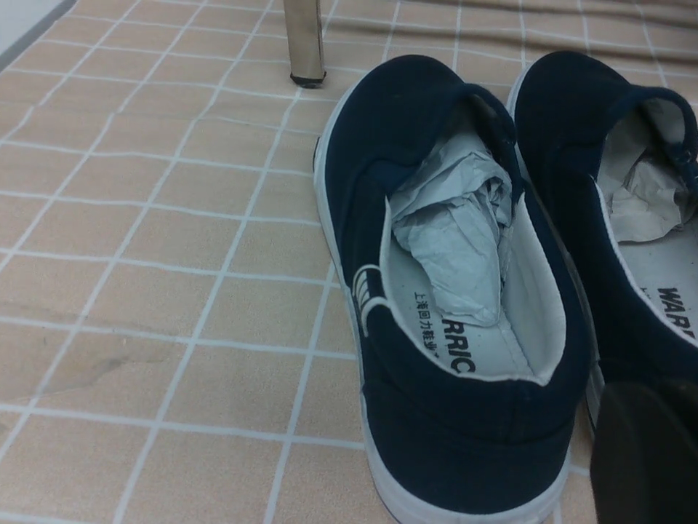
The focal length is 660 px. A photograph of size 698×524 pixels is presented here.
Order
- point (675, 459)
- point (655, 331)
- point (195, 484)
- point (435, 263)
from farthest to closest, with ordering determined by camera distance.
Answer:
point (435, 263) → point (195, 484) → point (655, 331) → point (675, 459)

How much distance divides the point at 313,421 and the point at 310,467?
0.062 ft

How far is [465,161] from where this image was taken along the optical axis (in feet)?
0.837

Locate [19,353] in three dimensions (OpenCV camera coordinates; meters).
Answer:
(-0.128, 0.036, 0.268)

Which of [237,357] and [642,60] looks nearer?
[237,357]

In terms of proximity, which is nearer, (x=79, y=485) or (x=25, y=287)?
(x=79, y=485)

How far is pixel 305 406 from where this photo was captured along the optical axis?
0.249 meters

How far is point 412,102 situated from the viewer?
26.5 cm

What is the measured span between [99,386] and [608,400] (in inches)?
8.01

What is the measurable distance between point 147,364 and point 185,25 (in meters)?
0.302

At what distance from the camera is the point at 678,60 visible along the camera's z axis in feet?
1.488

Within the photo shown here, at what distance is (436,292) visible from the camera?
0.249m

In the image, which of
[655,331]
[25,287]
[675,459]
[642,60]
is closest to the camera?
[675,459]

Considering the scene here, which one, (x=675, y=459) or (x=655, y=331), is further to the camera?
(x=655, y=331)

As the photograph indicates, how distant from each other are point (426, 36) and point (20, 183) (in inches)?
11.07

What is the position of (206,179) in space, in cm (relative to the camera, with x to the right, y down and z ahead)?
(-7.4, -4.3, 35.0)

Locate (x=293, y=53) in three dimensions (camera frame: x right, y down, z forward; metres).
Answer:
(-0.034, -0.127, 0.407)

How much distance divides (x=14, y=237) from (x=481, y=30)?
33.9 centimetres

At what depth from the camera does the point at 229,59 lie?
1.460ft

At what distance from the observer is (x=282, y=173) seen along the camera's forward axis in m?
0.355

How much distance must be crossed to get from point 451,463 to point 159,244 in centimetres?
19.1

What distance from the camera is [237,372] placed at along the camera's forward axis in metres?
0.261

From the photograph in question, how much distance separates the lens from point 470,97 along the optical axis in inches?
9.53
